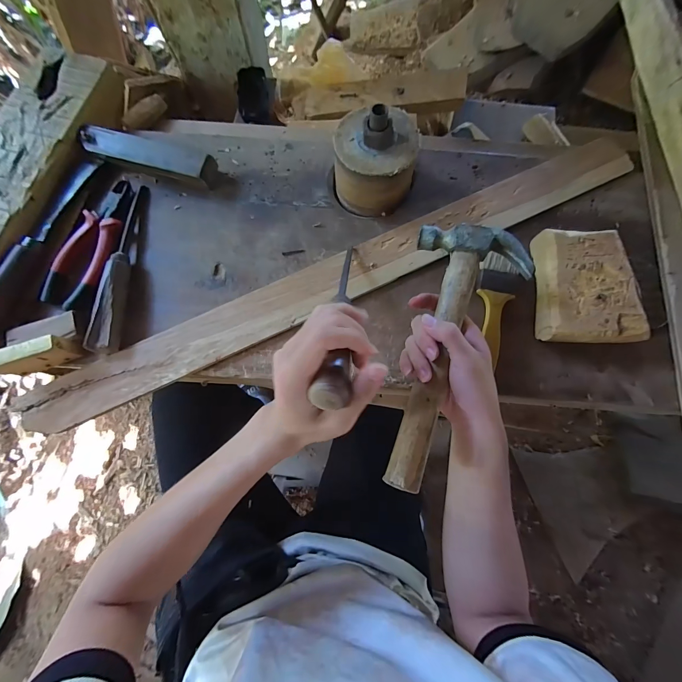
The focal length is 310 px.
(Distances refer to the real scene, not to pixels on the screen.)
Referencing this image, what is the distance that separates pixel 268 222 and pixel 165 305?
0.171 meters

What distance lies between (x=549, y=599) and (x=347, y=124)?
4.272 ft

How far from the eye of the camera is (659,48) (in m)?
0.426

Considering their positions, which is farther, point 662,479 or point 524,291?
point 662,479

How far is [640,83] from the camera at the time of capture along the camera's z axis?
1.467ft

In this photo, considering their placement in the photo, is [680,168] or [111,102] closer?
[680,168]

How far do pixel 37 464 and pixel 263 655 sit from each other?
5.295 feet

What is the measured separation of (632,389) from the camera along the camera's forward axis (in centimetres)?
35.8

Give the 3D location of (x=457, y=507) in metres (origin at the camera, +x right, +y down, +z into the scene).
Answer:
(0.136, 0.194, 0.364)

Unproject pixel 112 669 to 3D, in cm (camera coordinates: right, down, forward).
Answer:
(-17.9, 25.7, 24.4)

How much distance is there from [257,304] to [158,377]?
0.475 ft

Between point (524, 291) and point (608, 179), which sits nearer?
point (524, 291)

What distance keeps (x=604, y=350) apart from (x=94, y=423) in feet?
5.051

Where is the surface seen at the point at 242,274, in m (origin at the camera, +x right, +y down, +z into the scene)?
(-0.128, -0.087, 0.407)

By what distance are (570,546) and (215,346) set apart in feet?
3.890

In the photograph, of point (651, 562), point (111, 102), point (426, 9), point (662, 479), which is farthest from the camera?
point (426, 9)

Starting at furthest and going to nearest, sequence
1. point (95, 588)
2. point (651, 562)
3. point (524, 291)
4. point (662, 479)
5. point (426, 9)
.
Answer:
point (426, 9) → point (662, 479) → point (651, 562) → point (524, 291) → point (95, 588)

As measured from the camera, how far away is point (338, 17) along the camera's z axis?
69.78 inches

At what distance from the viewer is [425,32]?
149.4 cm

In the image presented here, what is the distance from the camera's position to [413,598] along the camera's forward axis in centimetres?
45.1

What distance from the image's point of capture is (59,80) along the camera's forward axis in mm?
442

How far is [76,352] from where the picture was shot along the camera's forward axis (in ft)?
1.234

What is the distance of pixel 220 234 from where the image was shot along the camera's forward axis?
41.5cm
